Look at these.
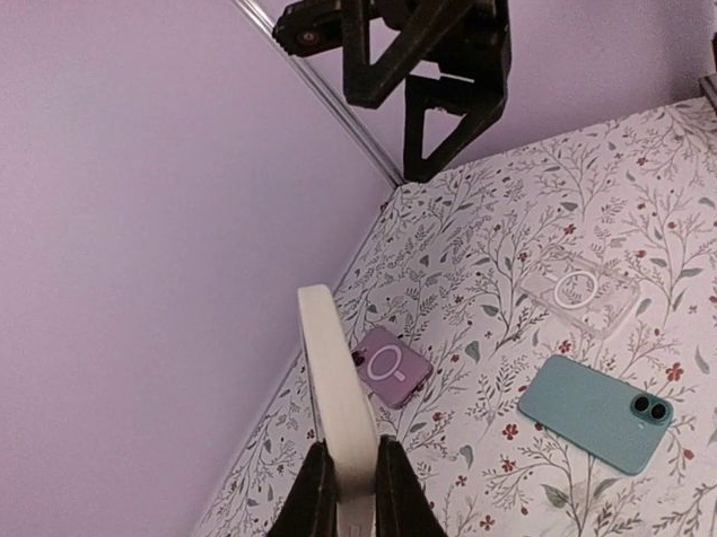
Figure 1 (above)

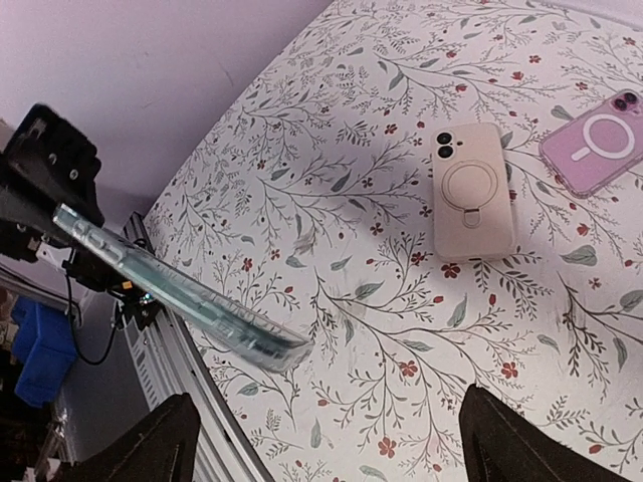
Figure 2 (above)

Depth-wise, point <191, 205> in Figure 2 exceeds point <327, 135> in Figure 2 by 114 mm.
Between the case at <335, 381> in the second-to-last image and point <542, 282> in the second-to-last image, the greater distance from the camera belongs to point <542, 282> in the second-to-last image.
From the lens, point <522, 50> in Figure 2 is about 342 mm away.
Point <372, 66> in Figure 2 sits 474 mm from the camera.
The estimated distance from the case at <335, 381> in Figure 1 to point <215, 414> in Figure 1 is 588 mm.
